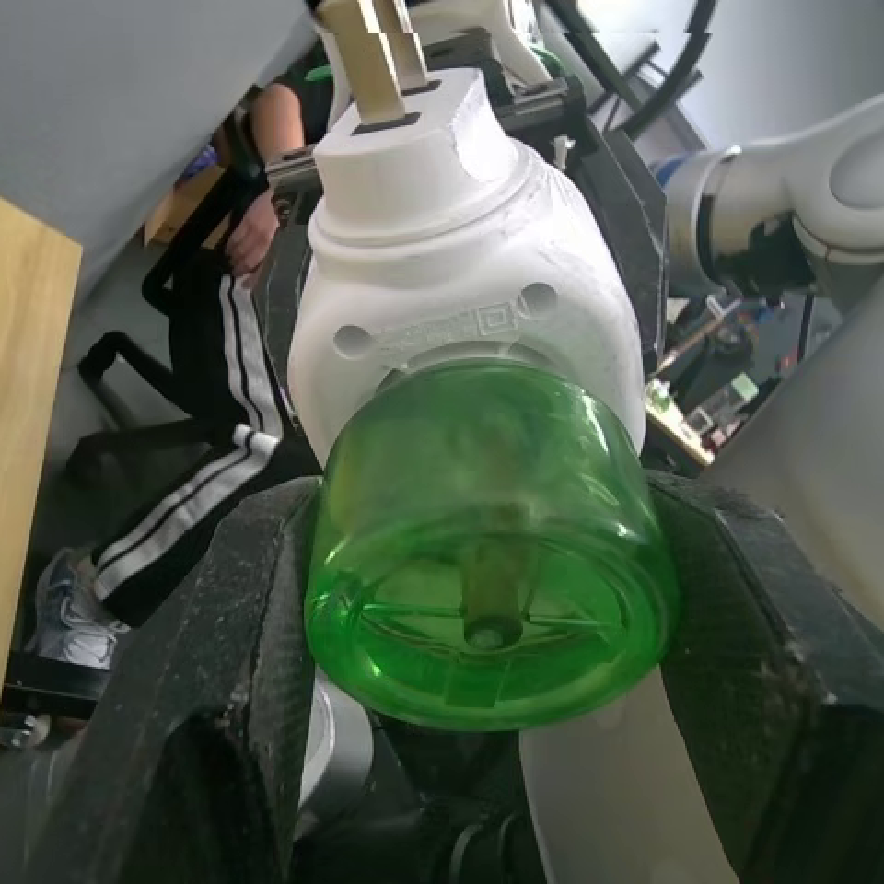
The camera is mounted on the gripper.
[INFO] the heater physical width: 52 millimetres
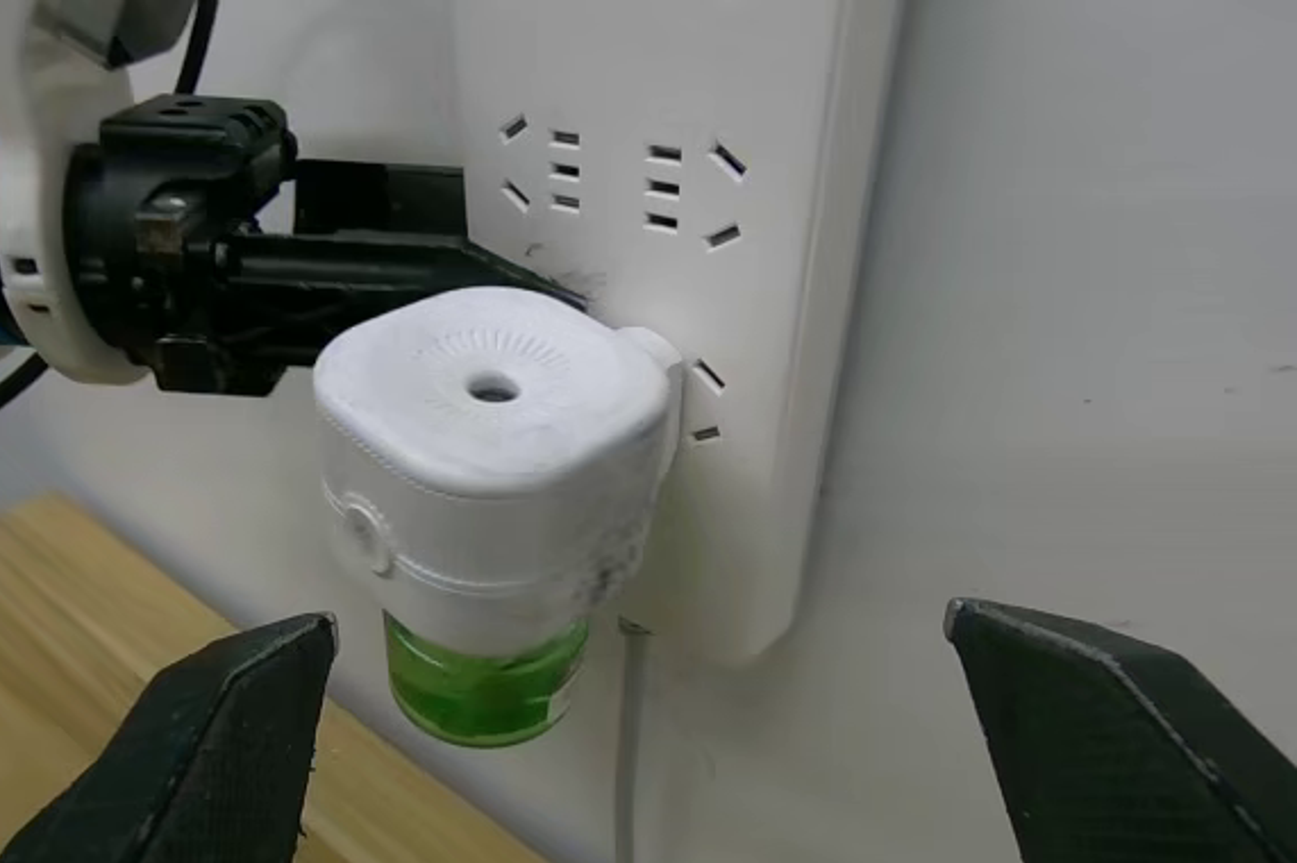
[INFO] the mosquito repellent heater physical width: 52 millimetres
